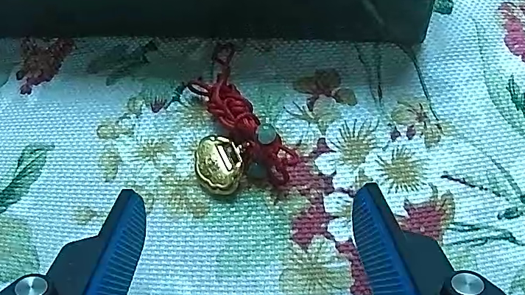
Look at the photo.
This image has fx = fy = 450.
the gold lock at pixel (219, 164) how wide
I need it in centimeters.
1.8

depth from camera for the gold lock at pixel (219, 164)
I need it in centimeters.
14.8

